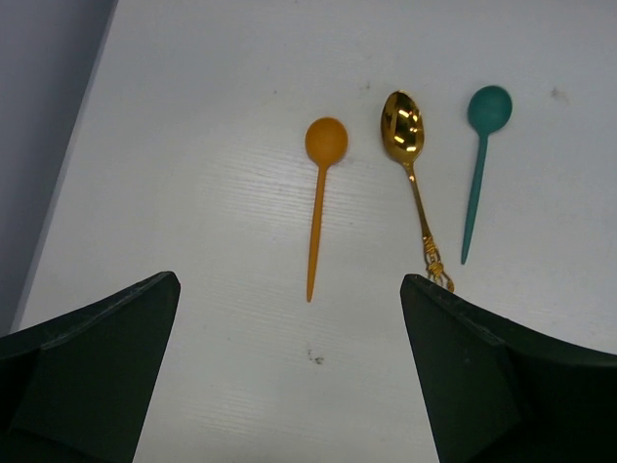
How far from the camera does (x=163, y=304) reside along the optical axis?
13.4 centimetres

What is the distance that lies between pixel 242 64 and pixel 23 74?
214mm

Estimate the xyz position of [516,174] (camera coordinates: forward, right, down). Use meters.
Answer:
(0.372, 0.203, -0.055)

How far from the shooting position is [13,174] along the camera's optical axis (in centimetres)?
37.3

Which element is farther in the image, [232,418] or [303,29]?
[303,29]

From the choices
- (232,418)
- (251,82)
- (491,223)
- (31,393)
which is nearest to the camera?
(31,393)

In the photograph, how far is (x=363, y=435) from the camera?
330mm

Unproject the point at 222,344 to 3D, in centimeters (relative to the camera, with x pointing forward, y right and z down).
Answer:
(34.8, -8.0, 10.4)

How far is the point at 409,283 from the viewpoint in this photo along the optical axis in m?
0.142

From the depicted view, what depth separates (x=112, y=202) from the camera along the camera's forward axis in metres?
0.376

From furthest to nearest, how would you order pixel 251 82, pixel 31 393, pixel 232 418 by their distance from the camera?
pixel 251 82 > pixel 232 418 > pixel 31 393

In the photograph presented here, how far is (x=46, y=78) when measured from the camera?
394mm

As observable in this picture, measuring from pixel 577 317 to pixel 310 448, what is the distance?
0.268 meters

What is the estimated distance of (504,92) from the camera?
0.369 metres

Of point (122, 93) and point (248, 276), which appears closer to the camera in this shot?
point (248, 276)

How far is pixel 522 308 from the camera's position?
0.348 meters

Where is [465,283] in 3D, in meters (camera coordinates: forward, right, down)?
(0.353, 0.145, 0.048)

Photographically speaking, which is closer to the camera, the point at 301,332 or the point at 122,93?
the point at 301,332

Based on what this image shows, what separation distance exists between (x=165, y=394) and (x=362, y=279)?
0.208 meters

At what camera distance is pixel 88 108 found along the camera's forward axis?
39.7cm

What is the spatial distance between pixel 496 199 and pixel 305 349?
231 millimetres

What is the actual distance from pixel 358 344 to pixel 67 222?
1.011 ft

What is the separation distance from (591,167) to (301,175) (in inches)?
11.12
